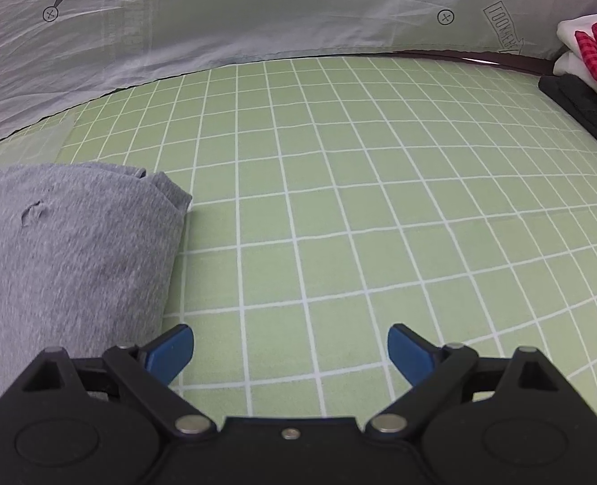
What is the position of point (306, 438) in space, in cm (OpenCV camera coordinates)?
(0.1, 3.5, 5.2)

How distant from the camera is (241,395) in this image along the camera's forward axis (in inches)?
6.41

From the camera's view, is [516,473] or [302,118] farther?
[302,118]

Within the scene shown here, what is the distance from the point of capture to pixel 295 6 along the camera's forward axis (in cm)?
37.9

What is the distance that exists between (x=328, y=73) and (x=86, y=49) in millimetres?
361

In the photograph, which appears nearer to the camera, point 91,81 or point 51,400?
point 51,400

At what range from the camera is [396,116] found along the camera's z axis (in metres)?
0.327

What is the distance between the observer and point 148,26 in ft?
1.194

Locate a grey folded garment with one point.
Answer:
(44, 257)

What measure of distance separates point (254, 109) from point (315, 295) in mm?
229

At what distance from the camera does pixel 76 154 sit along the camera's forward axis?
1.014ft

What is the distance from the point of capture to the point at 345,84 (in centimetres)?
37.3

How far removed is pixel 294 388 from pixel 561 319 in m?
0.191

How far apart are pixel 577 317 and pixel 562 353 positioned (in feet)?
0.124

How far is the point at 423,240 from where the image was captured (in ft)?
0.738

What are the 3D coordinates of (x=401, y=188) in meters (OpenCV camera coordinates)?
(0.083, -0.043, 0.257)

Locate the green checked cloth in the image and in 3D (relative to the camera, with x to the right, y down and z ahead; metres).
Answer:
(377,212), at (0.058, -0.022, 0.241)

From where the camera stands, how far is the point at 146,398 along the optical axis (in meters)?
0.061

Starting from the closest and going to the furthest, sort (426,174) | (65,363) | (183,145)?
1. (65,363)
2. (426,174)
3. (183,145)
